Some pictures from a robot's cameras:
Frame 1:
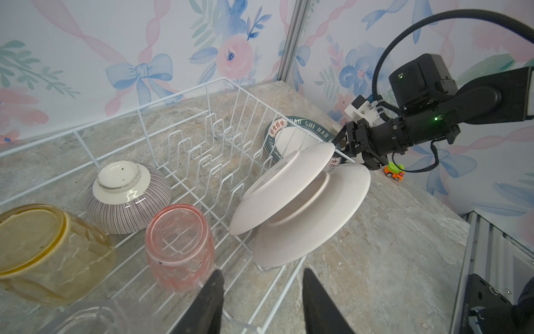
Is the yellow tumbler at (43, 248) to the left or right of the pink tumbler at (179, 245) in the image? Left
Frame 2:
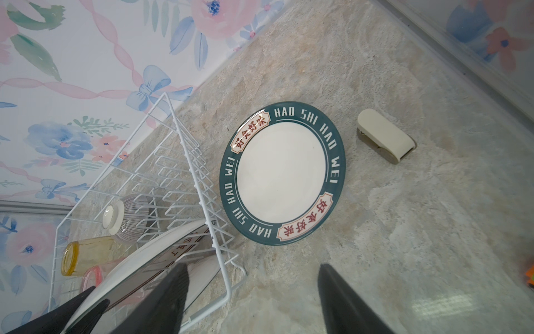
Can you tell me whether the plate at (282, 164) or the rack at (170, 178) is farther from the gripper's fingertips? The rack
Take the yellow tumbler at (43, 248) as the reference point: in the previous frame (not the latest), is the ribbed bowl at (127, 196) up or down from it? Up
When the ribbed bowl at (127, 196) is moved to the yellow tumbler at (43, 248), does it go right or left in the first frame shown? Left
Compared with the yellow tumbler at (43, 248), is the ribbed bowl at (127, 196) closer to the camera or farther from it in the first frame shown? Farther
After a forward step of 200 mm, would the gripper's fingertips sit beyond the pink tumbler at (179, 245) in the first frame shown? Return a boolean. True
